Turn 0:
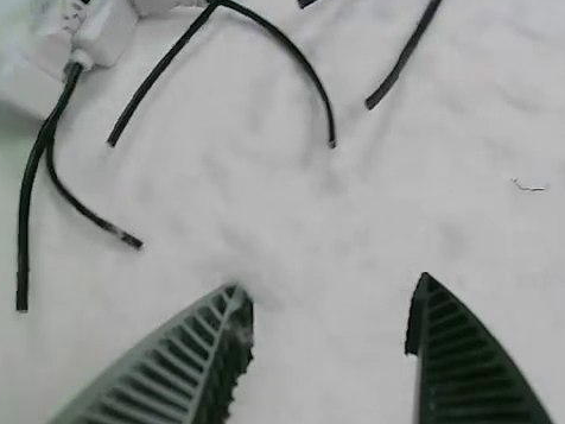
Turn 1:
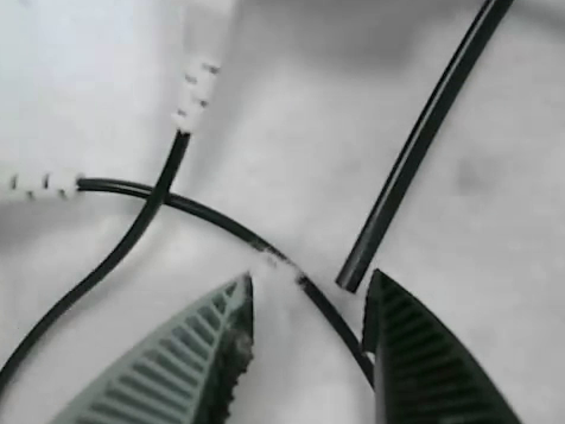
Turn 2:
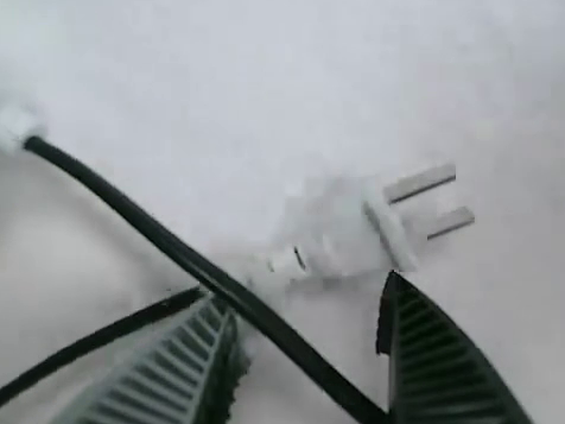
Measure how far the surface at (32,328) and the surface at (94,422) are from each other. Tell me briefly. 0.067 m
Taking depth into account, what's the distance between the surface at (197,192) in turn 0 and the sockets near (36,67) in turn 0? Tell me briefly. They're about 0.090 m apart.
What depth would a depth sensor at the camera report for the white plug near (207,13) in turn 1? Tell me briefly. 0.114 m from the camera.
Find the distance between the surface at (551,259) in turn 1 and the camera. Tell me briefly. About 0.138 m.
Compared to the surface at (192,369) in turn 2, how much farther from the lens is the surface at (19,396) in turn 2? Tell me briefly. Just about 0.045 m.
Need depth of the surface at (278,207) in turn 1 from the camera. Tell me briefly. Approximately 0.144 m.
